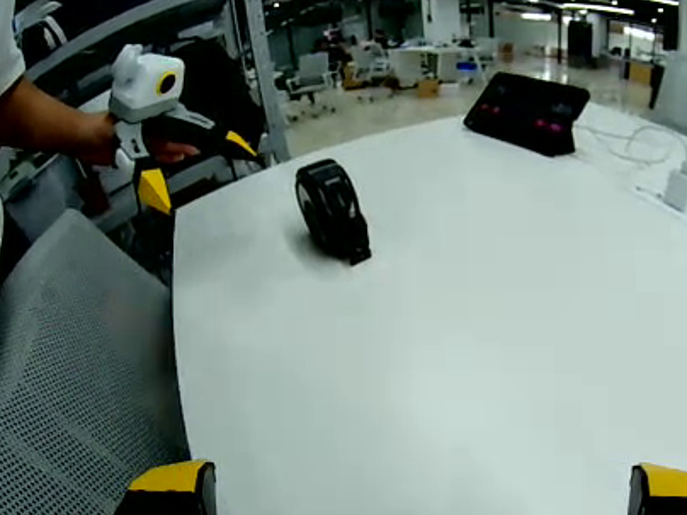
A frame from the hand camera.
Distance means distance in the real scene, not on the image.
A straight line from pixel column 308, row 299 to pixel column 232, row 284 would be 10 centimeters long.
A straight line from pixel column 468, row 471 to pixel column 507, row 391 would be 6 centimeters long.
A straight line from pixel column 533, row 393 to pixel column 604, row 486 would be 8 centimeters long.
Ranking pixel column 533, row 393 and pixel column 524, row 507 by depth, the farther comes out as pixel column 533, row 393.
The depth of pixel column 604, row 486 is 13 centimeters.
